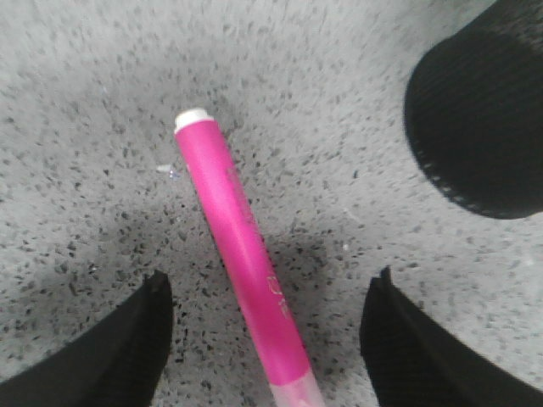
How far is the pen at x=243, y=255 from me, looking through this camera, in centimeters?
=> 13.9 centimeters
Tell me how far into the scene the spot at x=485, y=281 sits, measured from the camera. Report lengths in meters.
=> 0.168 meters
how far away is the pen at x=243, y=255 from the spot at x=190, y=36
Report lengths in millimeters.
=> 86 millimeters
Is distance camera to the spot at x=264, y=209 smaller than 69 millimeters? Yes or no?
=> no
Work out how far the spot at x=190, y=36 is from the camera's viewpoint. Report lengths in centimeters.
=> 16.1 centimeters
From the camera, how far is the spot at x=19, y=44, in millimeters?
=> 149 millimeters
